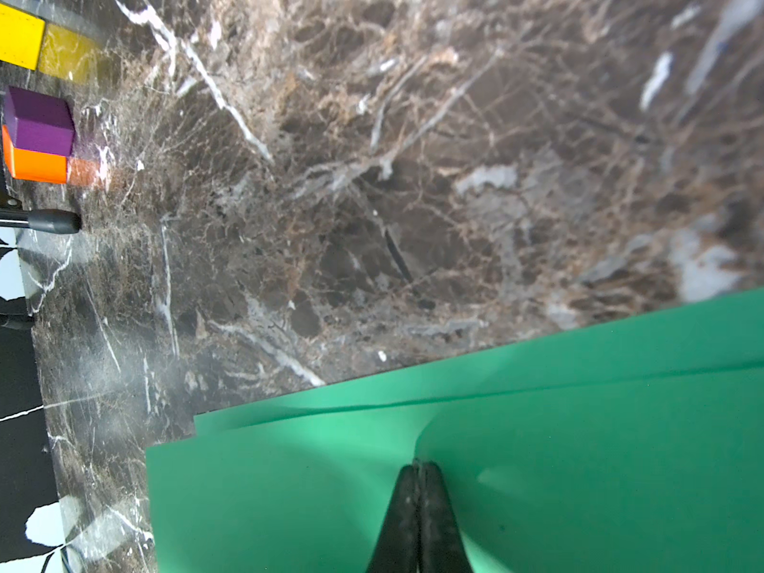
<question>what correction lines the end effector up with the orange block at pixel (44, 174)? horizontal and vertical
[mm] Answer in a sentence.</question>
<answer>For a straight-on approach to the orange block at pixel (44, 174), shift the end effector 296 millimeters to the left and 54 millimeters up.</answer>
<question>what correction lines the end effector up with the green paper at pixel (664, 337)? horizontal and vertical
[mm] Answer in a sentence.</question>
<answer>For a straight-on approach to the green paper at pixel (664, 337), shift the end effector 49 millimeters to the right and 52 millimeters up.</answer>
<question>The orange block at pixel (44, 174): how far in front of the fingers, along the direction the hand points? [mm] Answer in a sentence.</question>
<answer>Ignoring sideways offset, the orange block at pixel (44, 174) is ahead of the fingertips along the tool axis by 202 millimeters.</answer>
